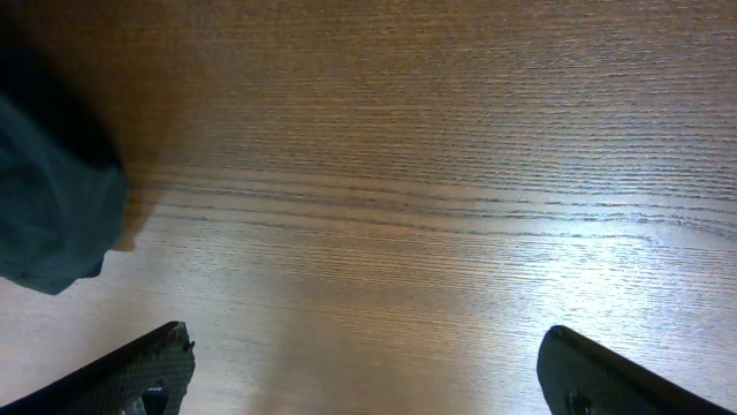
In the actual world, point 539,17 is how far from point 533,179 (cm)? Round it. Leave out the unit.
7

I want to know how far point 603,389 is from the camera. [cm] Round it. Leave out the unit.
7

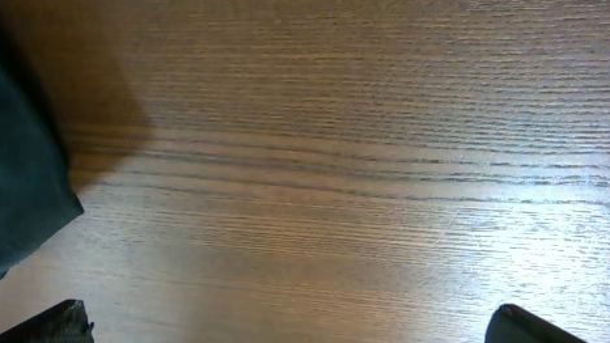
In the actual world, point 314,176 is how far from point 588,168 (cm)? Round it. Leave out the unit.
12

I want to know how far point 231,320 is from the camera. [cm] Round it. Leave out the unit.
27

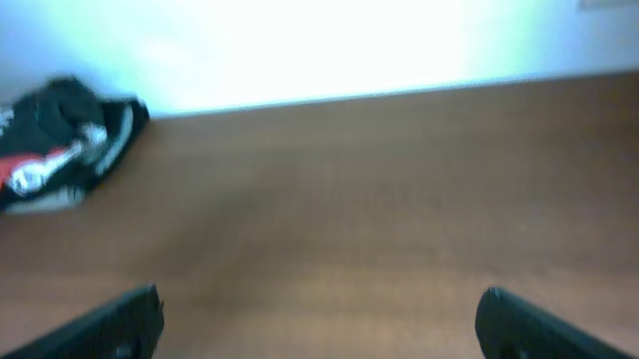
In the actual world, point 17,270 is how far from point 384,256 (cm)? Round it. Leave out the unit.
63

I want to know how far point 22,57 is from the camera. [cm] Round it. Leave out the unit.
75

